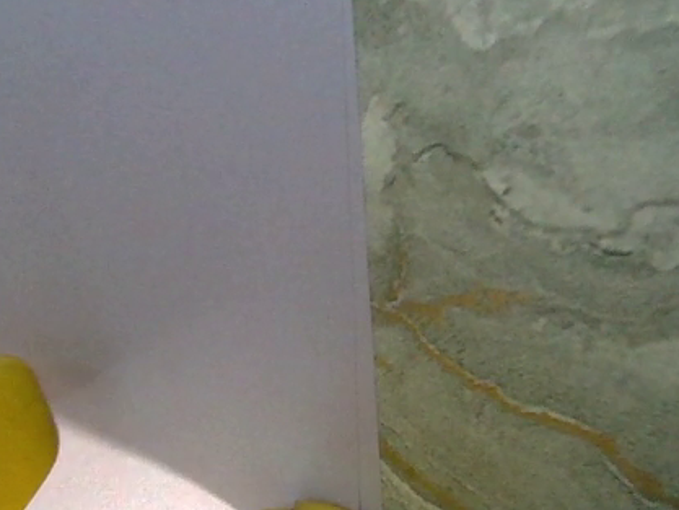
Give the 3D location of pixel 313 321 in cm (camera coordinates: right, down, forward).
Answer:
(-0.3, 0.9, 8.2)

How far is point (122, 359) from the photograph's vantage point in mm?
105

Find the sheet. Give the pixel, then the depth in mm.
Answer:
(109, 181), 95 mm

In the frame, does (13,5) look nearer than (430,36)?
No

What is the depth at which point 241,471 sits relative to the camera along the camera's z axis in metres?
0.10

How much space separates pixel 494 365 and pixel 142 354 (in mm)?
59

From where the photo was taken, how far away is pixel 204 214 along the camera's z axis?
0.287 feet

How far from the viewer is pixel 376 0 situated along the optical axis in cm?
6.8

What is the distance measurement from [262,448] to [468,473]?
33 millimetres

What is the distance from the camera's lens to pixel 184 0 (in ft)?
0.27

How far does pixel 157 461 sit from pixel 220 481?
1.5 cm

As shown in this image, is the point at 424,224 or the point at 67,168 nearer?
the point at 424,224

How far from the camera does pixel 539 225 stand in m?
0.06

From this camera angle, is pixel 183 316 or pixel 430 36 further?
pixel 183 316

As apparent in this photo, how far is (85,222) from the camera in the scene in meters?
0.10

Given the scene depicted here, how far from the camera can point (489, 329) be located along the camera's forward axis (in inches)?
2.66

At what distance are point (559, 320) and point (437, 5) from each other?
0.108 ft

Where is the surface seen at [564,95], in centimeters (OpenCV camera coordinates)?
(2.0, -1.4, 5.9)
